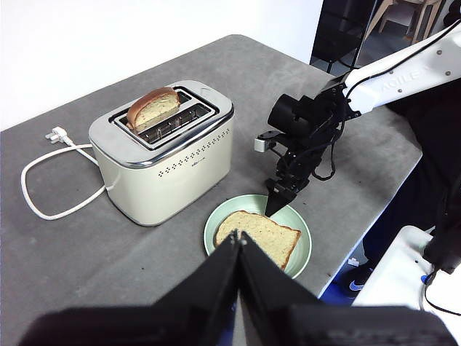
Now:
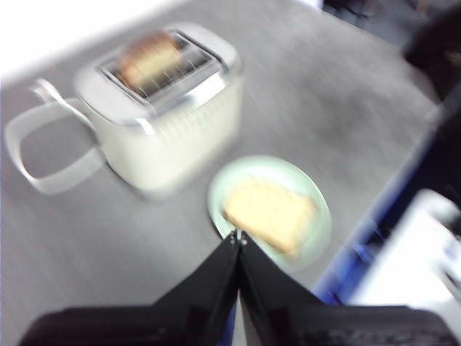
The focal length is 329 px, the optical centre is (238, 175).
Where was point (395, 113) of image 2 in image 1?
[378, 155]
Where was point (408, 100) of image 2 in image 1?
[389, 144]
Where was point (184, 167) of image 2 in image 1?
[183, 203]
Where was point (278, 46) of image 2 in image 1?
[271, 97]
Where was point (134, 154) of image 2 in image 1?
[139, 191]
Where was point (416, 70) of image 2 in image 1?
[398, 117]
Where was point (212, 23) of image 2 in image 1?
[213, 78]
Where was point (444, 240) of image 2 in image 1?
[424, 270]
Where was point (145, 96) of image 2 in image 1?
[149, 141]
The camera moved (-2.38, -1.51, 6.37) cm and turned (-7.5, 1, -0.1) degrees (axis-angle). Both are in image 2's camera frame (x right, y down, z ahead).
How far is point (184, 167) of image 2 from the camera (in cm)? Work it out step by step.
In image 1: (183, 203)
Lens distortion: small
Corrected for the turn = (183, 203) rotated by (7.5, -1, 0.1) degrees = (177, 160)
Disparity in x = 177 − 184 = -7 px, too small to triangulate
Depth by eye ≈ 58.3 cm
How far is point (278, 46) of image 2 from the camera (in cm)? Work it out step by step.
In image 1: (271, 97)
Lens distortion: small
Corrected for the turn = (271, 97) rotated by (7.5, -1, 0.1) degrees = (267, 50)
Disparity in x = 267 − 278 = -11 px
Pixels from centre = 267 − 238 = 29 px
Depth = (focal length × move right − pixels from centre × move ahead) ÷ disparity = (329 × (-2.38) − 29 × 6.37) ÷ (-11) = (-783.02 − 184.73) ÷ (-11) = -967.75 ÷ (-11) = 88.0 cm
